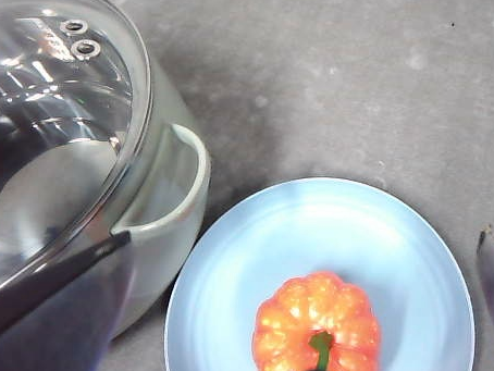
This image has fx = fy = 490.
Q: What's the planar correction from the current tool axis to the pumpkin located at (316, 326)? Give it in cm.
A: Right 0.5 cm; down 12.6 cm
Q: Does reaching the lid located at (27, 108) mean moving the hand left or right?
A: Left
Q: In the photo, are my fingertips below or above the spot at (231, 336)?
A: Above
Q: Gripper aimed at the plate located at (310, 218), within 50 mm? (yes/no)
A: No
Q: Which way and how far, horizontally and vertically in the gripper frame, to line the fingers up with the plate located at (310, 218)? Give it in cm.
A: Right 0.3 cm; down 11.1 cm
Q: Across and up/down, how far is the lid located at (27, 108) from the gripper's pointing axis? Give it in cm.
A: Left 21.7 cm; down 3.6 cm
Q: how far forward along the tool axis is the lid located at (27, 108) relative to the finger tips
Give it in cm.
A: 25.5 cm
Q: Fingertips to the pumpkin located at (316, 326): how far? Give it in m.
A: 0.169 m
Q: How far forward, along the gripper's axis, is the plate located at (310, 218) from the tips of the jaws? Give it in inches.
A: 8.4 in
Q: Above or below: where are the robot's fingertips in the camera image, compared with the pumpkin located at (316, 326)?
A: Above
